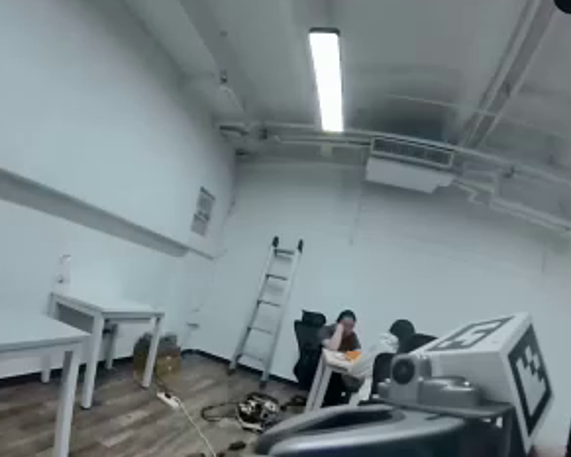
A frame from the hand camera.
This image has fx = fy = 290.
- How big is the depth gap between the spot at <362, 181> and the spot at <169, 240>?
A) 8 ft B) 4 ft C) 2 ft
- B)
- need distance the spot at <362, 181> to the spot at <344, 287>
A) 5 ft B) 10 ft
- A)
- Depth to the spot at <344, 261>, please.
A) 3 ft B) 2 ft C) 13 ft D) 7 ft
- C)
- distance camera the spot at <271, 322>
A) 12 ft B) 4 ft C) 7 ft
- A)
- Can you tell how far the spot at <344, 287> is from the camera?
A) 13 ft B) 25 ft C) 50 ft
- A)
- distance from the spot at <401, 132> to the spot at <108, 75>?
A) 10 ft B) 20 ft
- A)
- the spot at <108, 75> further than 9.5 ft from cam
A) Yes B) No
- B)
